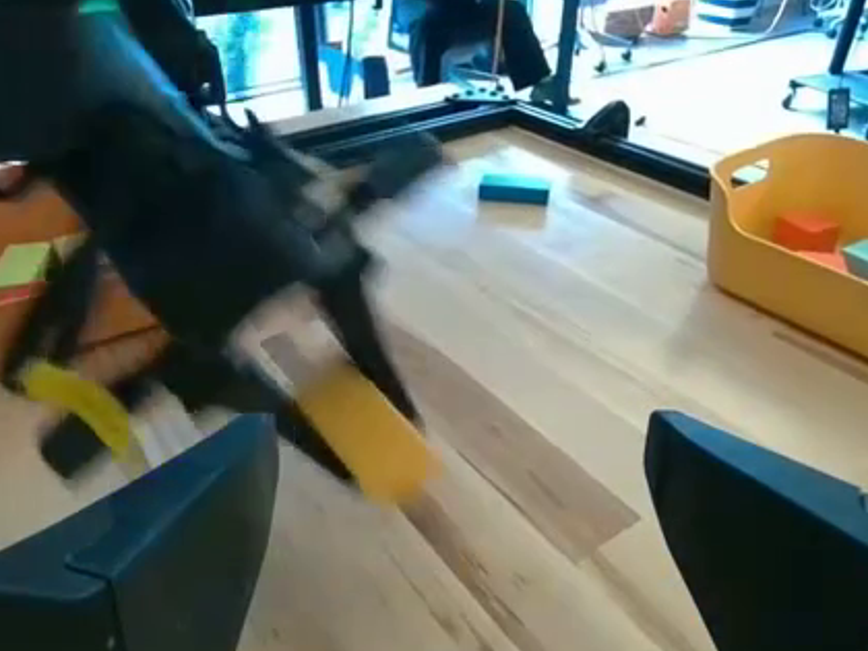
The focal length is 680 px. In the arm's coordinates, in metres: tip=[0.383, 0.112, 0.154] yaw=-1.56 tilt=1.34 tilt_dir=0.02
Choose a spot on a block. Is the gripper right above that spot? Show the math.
Block: at (360, 430)
Where the gripper would land: below the picture
Gap right in the picture ≈ -0.035 m
Gap up in the picture ≈ 0.114 m
Picture right, in the arm's axes = (cos(yaw), sin(yaw)) = (cos(-1.56), sin(-1.56)) = (0.011, -1.000)
Picture up, in the arm's axes = (-sin(yaw), cos(yaw)) = (1.000, 0.011)
Move = gap right × picture right + gap up × picture up = -0.035 × (0.011, -1.000) + 0.114 × (1.000, 0.011) = (0.114, 0.036) m
Goal = tip + move = (0.383, 0.112) + (0.114, 0.036) = (0.497, 0.148) m
Distance to move = √(0.114² + 0.036²) = 0.120 m
Lined up (within 0.02 m)? 0.120 ≥ 0.02, so no
